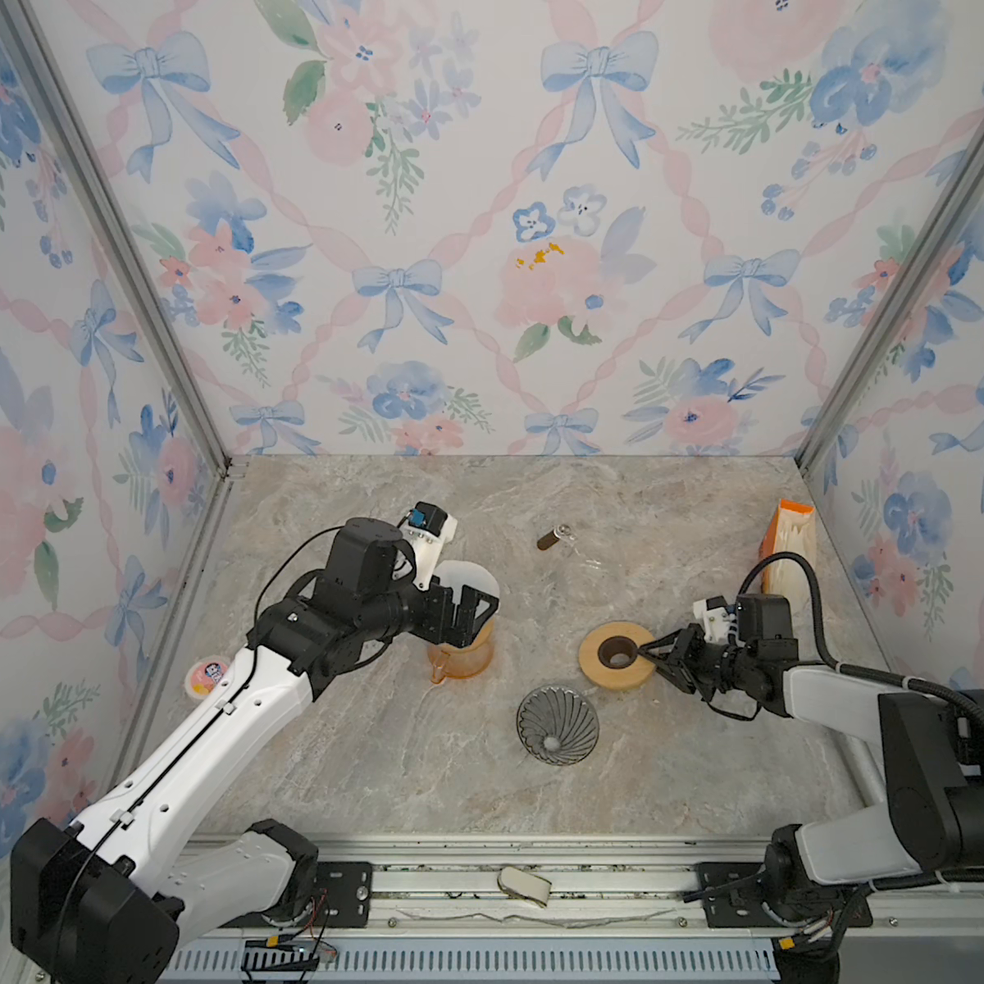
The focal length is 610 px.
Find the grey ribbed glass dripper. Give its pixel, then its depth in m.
(558, 724), 0.858 m
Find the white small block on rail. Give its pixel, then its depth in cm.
(521, 883), 74.1 cm
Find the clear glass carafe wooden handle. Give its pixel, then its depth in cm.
(550, 536), 100.8 cm
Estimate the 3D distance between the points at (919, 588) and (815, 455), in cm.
36.0
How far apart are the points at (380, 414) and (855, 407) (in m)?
0.882
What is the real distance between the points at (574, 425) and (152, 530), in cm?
78.8
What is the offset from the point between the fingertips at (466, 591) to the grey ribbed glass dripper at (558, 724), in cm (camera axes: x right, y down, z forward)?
12.6, 19.7, 9.5
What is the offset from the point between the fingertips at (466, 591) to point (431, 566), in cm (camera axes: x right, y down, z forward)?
-3.7, -3.8, -9.3
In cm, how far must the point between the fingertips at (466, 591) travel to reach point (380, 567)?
20.1
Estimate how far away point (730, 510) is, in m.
1.157
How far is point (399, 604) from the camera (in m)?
0.639
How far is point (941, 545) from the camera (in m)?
0.910
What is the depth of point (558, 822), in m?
0.811
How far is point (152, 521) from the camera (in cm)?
103.6
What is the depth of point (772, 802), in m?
0.829
